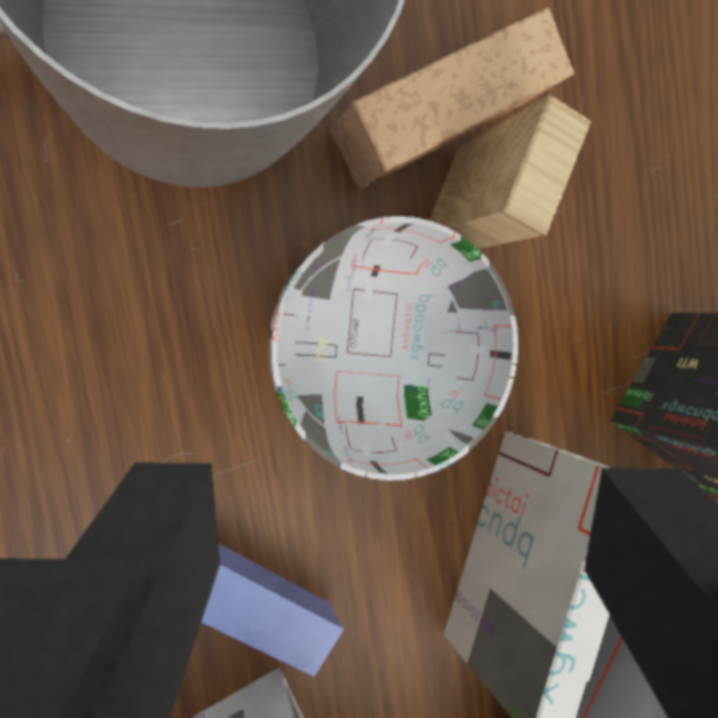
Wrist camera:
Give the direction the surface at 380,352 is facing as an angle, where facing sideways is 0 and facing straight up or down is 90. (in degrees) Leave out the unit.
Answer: 90
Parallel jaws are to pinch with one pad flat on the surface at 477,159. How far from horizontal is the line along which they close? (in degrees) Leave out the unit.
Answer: 0
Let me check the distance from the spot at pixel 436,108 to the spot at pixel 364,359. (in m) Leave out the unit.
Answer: 0.09
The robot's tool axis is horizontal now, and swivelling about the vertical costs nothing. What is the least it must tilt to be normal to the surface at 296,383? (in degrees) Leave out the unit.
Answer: 42
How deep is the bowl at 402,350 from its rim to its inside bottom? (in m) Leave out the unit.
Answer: 0.03
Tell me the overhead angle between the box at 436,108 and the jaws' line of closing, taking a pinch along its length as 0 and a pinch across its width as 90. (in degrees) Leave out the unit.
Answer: 29
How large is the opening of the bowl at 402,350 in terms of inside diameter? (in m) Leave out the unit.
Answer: 0.08
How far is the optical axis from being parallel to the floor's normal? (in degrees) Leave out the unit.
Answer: 19
